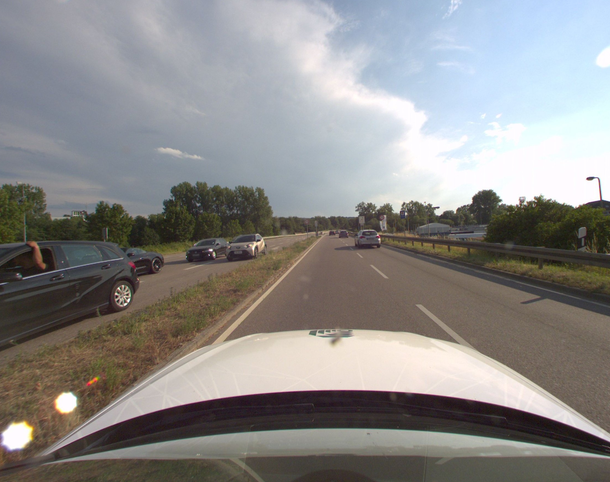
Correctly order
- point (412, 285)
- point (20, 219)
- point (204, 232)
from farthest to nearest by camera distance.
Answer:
point (204, 232) > point (20, 219) > point (412, 285)

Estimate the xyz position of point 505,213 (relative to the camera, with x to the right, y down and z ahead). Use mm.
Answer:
(10350, -1409, 12881)

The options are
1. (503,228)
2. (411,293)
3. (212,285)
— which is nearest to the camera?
(411,293)

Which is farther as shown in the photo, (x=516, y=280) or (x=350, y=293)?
(x=516, y=280)

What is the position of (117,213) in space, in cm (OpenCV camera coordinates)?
(-2808, -416, 4281)

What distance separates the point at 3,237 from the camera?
93.3 ft

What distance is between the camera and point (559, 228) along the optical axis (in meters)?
9.47

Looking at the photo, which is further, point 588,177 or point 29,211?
point 29,211

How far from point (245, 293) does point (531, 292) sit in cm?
651

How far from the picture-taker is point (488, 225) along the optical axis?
13.1m

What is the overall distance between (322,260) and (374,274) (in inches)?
194

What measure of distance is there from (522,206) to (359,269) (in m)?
8.66

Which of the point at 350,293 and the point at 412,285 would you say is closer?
the point at 350,293

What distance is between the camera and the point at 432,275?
8287 mm

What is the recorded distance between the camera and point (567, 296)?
17.1 feet

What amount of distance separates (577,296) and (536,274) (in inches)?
62.5

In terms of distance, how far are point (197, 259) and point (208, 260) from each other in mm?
1238

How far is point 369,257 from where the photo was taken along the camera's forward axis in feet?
47.7

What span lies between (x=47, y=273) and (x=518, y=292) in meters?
9.21

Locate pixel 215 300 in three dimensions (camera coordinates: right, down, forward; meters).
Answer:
(-1.65, 1.09, 5.20)

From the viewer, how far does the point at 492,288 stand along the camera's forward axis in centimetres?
619

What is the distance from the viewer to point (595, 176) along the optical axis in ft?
50.2

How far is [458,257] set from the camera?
1122 centimetres
